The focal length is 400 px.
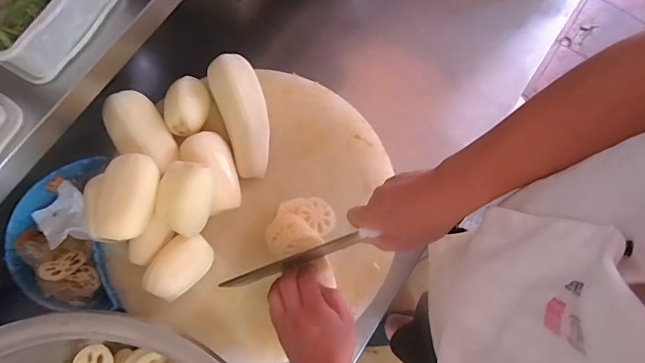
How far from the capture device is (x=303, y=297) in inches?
19.94

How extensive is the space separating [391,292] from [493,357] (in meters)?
0.36

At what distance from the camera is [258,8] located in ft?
2.61

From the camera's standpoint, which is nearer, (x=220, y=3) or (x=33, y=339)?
(x=33, y=339)

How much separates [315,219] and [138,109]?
12.52 inches

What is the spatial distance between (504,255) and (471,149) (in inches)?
4.42

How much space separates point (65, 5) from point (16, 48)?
76 millimetres

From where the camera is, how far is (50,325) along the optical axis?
0.49m

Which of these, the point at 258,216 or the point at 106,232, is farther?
the point at 258,216

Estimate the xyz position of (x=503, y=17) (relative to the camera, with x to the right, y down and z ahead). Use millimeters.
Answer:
(363, -328, 804)

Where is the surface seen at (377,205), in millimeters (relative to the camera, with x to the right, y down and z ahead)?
(63, 28, 463)

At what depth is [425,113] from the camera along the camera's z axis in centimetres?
76.6

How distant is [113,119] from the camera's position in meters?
0.60

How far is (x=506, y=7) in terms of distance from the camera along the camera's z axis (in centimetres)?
81.3

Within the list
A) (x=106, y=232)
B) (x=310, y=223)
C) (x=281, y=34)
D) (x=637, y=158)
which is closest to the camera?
(x=637, y=158)

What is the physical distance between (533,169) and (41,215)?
711mm

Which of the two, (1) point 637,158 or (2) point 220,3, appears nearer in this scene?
(1) point 637,158

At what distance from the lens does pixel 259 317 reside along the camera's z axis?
61.2 cm

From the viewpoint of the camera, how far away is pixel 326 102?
0.68 meters

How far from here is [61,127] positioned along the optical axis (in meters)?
0.58

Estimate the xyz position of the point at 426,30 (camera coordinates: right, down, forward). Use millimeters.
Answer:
(210, -305, 812)

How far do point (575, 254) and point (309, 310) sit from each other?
306 mm

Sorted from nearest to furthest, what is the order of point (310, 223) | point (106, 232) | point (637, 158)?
point (637, 158)
point (106, 232)
point (310, 223)
